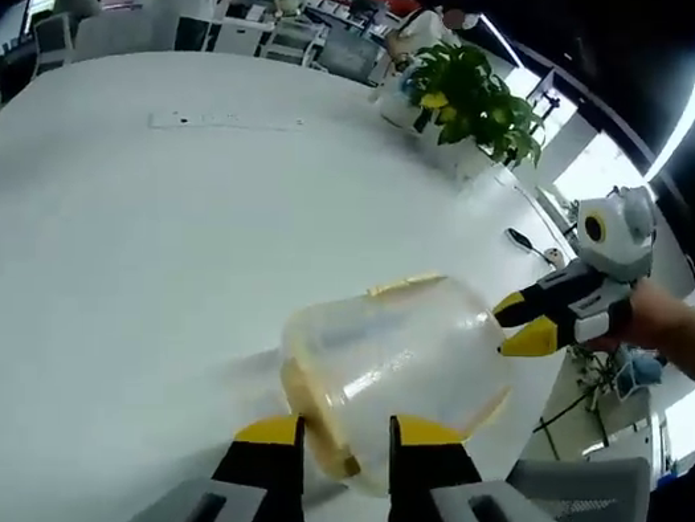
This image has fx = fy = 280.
| the potted plant at (474, 98) depth estimate | 50.3 cm |
| the table at (130, 264) depth estimate | 17.9 cm |
| the spot at pixel (266, 331) depth estimate | 20.5 cm |
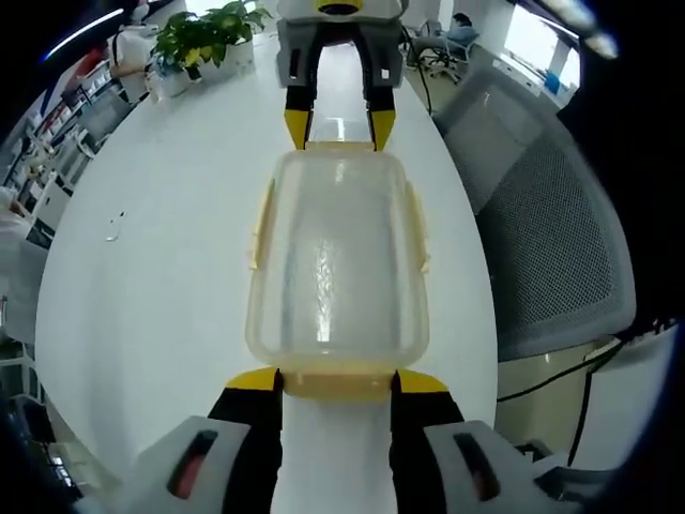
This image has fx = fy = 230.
| the long white table at (162, 277) depth estimate | 23.1 cm |
| the spot at pixel (246, 299) depth estimate | 22.2 cm |
| the spot at pixel (324, 383) depth estimate | 10.8 cm |
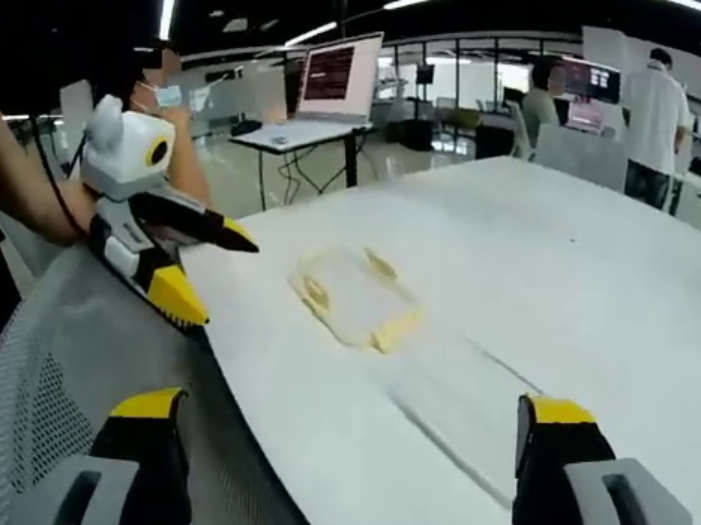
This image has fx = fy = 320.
| the open laptop at (336, 81) depth estimate | 77.1 cm |
| the spot at pixel (168, 267) depth estimate | 20.9 cm |
| the separate desk at (303, 135) depth estimate | 68.8 cm |
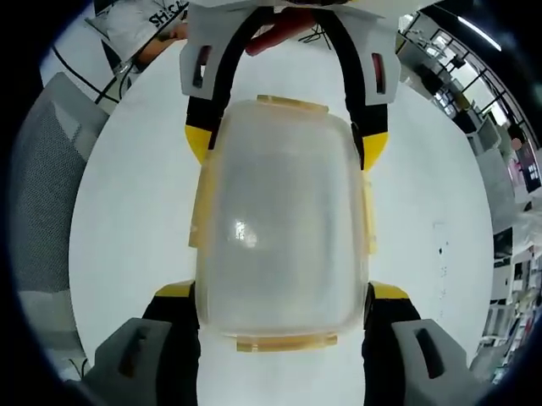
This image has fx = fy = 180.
| the spot at pixel (426, 181) depth estimate | 24.2 cm |
| the spot at pixel (142, 155) depth estimate | 17.0 cm |
| the spot at pixel (371, 302) depth estimate | 7.7 cm |
